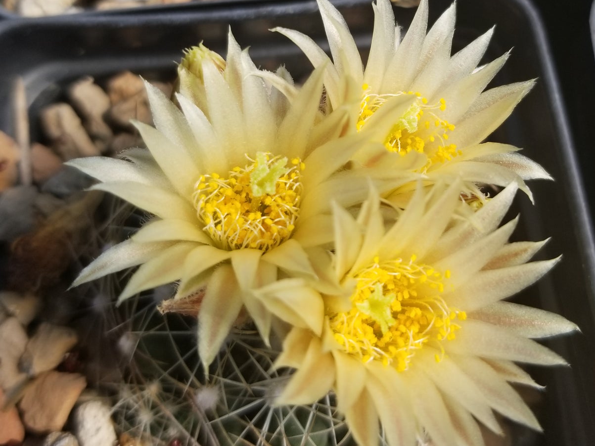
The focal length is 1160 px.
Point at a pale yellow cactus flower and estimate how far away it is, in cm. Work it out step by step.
Location: (234, 197)
Edges: (177, 297), (320, 68)
Span in pixels = √((320 − 177)² + (297 − 68)²) = 270 px
True span ≈ 2.4 cm
Distance from the camera = focal length × true span / span in pixels = 1160 × 2.4 / 270 = 10.3 cm
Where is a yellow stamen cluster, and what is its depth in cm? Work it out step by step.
Location: (395, 313)
Edges: (336, 339), (443, 291)
Span in pixels = √((443 − 336)² + (339 − 291)²) = 117 px
True span ≈ 1.0 cm
Distance from the camera = focal length × true span / span in pixels = 1160 × 1.0 / 117 = 9.9 cm
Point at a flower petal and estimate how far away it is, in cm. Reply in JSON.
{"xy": [217, 312], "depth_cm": 9.7}
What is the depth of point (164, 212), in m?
0.101
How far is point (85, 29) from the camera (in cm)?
13.9
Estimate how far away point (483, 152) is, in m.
0.107
